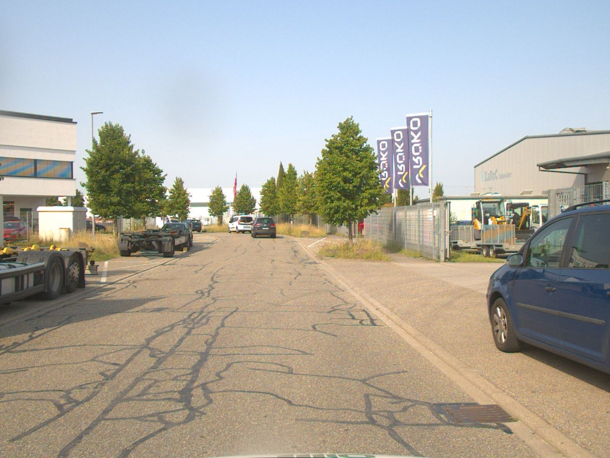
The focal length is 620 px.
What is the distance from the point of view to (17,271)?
1115 cm

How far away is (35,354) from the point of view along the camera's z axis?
775 centimetres

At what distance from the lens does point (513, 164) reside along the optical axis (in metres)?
69.3

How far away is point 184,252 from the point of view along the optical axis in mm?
32015

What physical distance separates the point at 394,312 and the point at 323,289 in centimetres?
427

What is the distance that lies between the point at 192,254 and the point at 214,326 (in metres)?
21.6

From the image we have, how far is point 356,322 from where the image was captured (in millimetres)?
10020

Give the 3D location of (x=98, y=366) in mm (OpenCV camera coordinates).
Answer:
(-2327, 1473, 6894)

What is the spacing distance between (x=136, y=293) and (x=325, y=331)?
6.93 m

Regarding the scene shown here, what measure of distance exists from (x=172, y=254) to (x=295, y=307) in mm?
18247

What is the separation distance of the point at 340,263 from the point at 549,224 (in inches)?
664

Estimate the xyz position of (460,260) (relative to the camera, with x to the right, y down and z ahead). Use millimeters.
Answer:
(5605, 1081, 22290)

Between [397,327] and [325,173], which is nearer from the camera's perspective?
[397,327]

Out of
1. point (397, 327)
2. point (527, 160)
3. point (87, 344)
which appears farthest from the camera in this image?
point (527, 160)

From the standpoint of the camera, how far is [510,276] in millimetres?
7276

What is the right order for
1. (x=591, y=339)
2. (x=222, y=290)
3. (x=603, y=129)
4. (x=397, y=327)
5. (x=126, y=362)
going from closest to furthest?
1. (x=591, y=339)
2. (x=126, y=362)
3. (x=397, y=327)
4. (x=222, y=290)
5. (x=603, y=129)

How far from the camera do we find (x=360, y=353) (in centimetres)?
764

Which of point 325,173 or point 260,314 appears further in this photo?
point 325,173

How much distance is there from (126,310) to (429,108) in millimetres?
19152

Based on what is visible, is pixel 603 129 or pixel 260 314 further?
pixel 603 129

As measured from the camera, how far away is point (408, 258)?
24446 mm

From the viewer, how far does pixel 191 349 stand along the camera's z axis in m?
7.75

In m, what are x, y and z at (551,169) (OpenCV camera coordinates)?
(21.33, -4.90, 53.59)
